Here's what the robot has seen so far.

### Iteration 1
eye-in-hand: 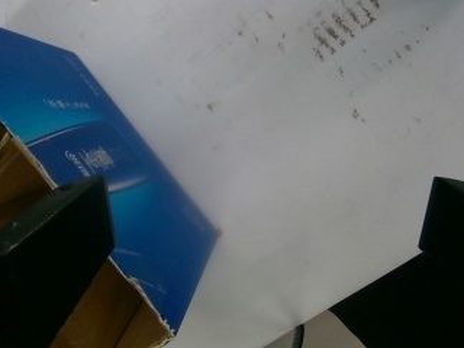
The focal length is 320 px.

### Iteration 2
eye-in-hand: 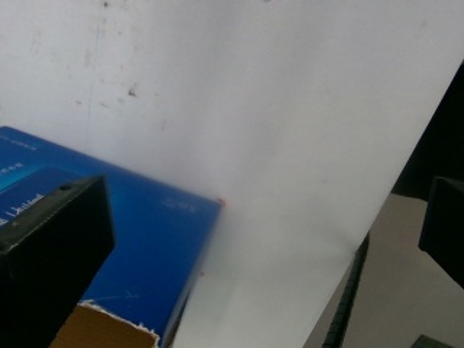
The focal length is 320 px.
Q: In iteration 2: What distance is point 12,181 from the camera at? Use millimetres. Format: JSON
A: {"answer_mm": 248}
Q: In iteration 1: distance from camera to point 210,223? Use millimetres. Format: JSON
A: {"answer_mm": 348}

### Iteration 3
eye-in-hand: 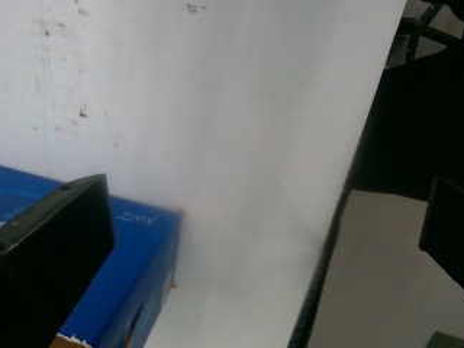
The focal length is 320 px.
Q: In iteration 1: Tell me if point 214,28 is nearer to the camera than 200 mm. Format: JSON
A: {"answer": false}

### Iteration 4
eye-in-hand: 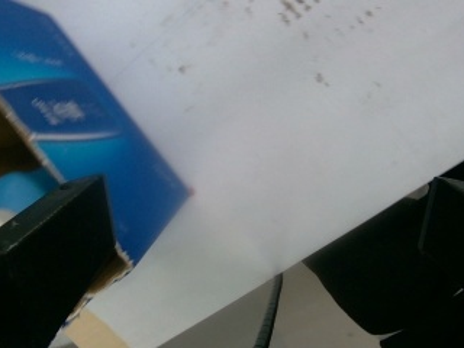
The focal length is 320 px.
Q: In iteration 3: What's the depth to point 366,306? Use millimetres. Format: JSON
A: {"answer_mm": 1084}
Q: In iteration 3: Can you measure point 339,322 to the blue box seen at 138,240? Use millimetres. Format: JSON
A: {"answer_mm": 1090}
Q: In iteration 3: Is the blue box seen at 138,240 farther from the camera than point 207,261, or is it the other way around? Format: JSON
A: {"answer": "point 207,261"}
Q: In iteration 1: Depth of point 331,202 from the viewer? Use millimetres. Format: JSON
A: {"answer_mm": 329}
